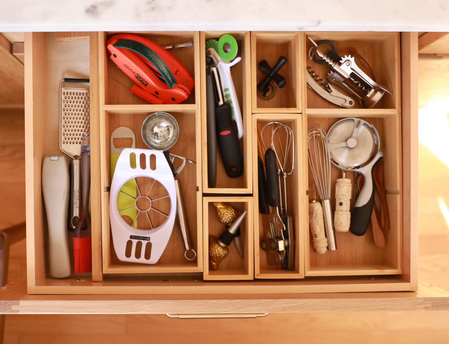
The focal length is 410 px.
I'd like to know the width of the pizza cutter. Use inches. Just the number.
3
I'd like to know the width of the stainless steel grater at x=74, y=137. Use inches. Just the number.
2
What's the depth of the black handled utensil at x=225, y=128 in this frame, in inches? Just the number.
26
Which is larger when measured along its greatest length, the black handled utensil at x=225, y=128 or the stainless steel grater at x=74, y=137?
stainless steel grater
